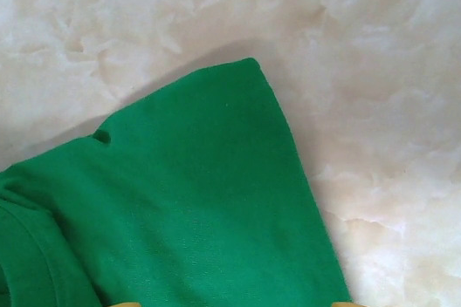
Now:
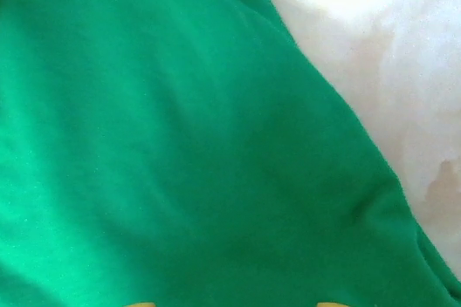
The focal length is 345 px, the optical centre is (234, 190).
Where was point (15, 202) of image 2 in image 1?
out of view
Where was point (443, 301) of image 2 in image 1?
out of view
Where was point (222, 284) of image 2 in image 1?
out of view
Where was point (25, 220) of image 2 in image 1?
out of view
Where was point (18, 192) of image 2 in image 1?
out of view
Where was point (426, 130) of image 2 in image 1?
out of view
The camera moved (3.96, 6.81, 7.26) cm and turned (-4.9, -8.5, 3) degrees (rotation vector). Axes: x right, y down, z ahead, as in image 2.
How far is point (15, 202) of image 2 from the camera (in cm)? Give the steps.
Match in image 1: out of view, so can't triangulate
Estimated depth ≈ 15.9 cm
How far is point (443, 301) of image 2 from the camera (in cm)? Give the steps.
Match in image 1: out of view, so can't triangulate
Estimated depth ≈ 10.3 cm
